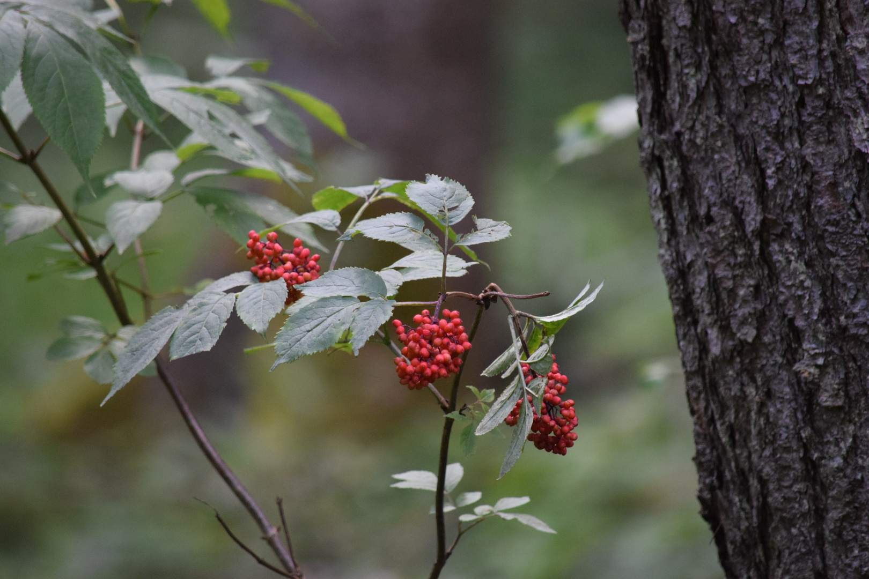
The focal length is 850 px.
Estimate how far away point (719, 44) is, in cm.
50.3
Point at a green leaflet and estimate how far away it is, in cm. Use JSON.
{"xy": [64, 95], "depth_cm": 45.3}
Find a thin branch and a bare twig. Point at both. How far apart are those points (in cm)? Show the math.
Thin branch: at (351, 225), depth ≈ 46.8 cm
Bare twig: at (286, 529), depth ≈ 50.9 cm
Difference across the image ≈ 18.5 cm
Depth difference = 50.9 - 46.8 = 4.1 cm
Total distance = √(difference across the image² + depth difference²) = √(18.5² + 4.1²) = 18.9 cm
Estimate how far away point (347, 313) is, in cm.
42.0
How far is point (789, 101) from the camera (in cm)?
49.1
